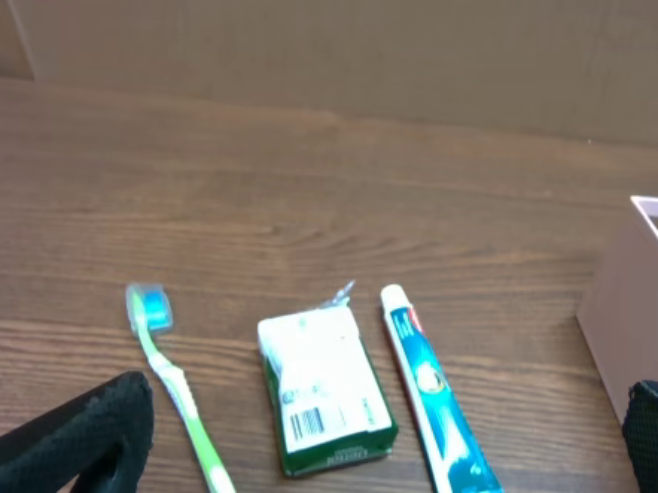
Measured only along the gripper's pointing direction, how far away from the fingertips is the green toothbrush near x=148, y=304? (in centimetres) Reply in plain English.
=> The gripper's remaining advance to be level with the green toothbrush near x=148, y=304 is 17.9 cm.
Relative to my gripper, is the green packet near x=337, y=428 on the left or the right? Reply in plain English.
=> The green packet near x=337, y=428 lies to the gripper's left.
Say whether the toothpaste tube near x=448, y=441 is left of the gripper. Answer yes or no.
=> no
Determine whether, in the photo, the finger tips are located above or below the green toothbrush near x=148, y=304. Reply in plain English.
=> In the photo, the finger tips are below the green toothbrush near x=148, y=304.
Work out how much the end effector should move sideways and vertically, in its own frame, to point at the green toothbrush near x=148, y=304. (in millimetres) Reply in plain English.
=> To center the green toothbrush near x=148, y=304 on the tool axis, the gripper moves 154 mm left and 105 mm down.
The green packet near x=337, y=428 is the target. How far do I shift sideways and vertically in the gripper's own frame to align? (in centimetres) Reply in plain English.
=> To center the green packet near x=337, y=428 on the tool axis, the gripper moves 2.6 cm left and 11.5 cm down.
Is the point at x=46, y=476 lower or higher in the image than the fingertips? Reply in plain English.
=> In the image, the point at x=46, y=476 appears lower than the fingertips.
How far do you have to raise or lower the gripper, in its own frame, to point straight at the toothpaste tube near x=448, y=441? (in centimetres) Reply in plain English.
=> For the arm to point straight at the toothpaste tube near x=448, y=441, its up/down shift in the gripper's frame is 13.5 cm down.
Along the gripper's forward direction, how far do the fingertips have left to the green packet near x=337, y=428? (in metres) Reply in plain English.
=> Depth-wise, along the approach, the green packet near x=337, y=428 lies in front of the fingers by 0.093 m.
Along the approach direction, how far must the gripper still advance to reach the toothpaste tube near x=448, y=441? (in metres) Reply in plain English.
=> In the pointing direction, the distance still to close between the jaws and the toothpaste tube near x=448, y=441 is 0.102 m.
